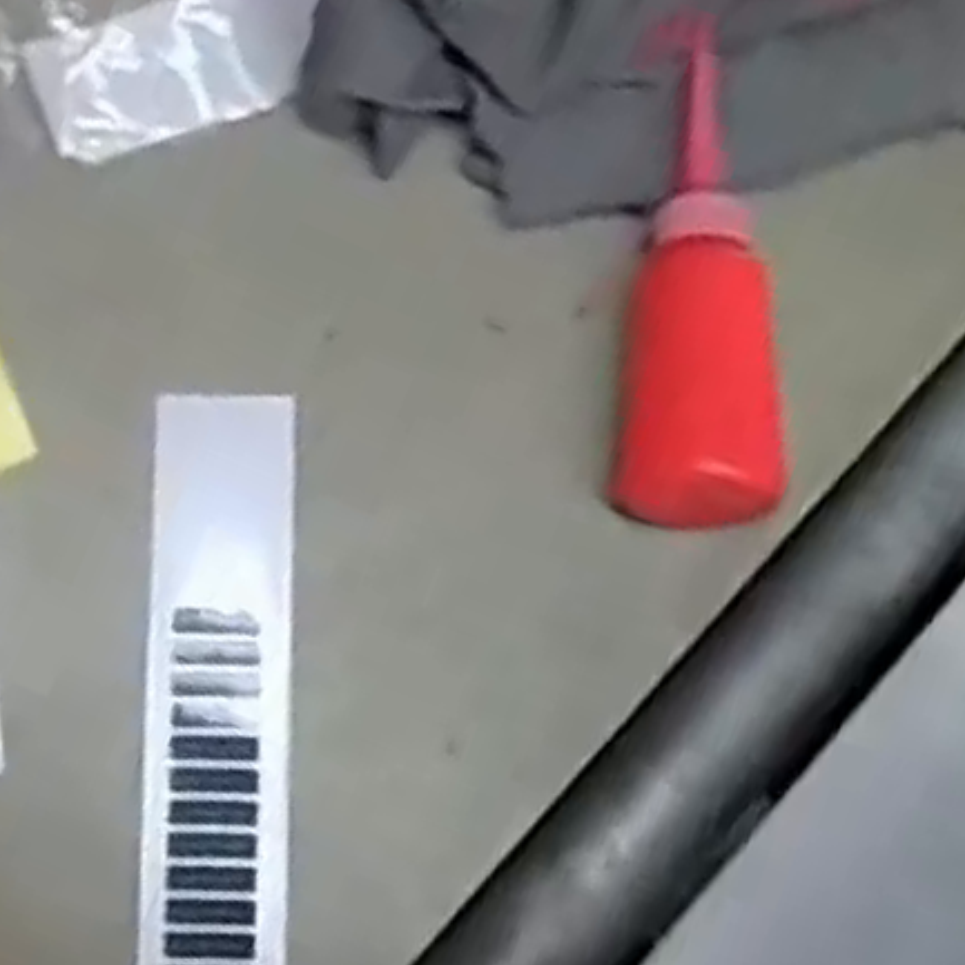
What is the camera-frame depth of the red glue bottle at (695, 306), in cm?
53.9
